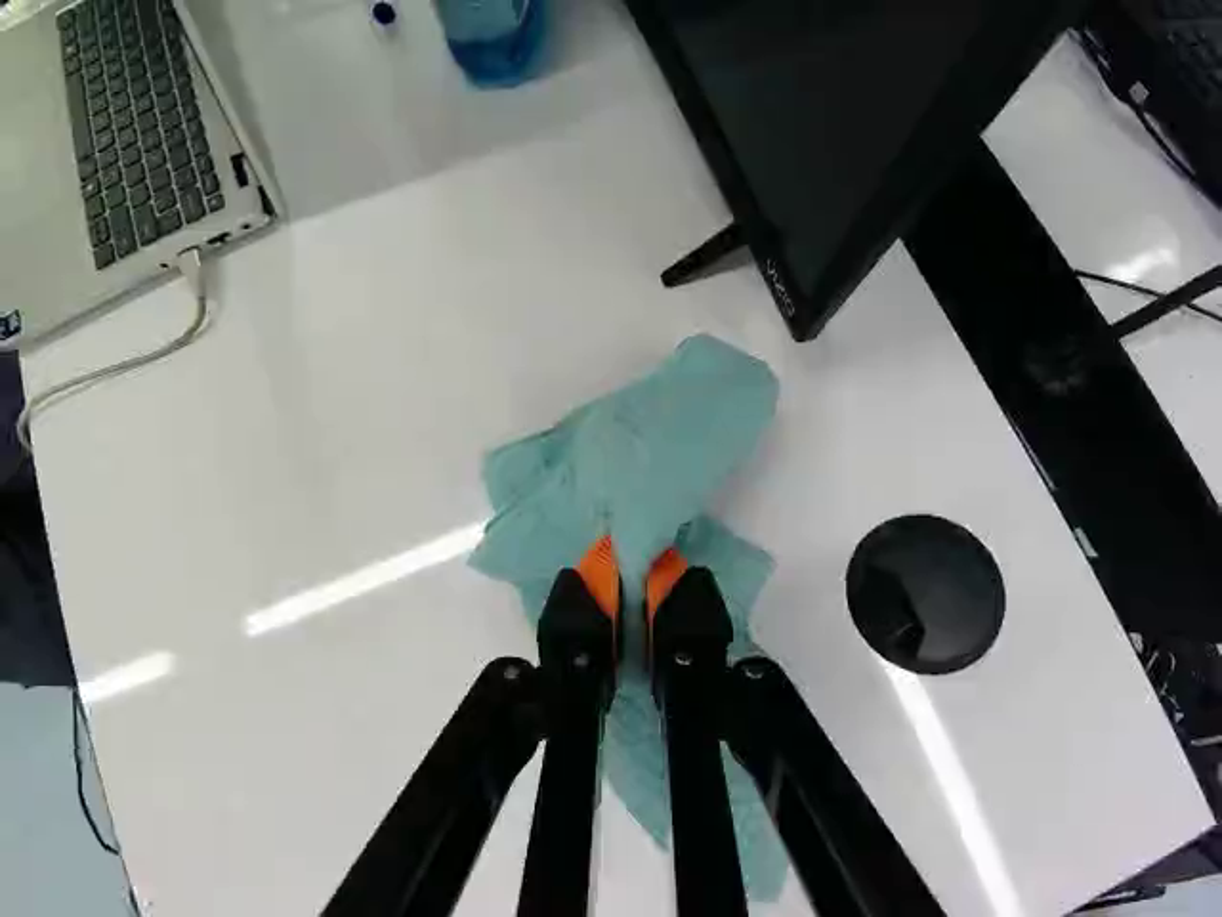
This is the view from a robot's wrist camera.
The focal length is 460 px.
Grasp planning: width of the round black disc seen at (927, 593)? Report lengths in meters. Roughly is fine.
0.09 meters or so.
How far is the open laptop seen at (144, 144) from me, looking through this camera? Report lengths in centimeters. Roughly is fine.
Depth: 31 centimeters.
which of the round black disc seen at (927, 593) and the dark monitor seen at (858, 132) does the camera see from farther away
The round black disc is the more distant one.
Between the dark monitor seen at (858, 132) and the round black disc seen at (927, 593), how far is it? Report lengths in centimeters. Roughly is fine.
The distance is about 23 centimeters.
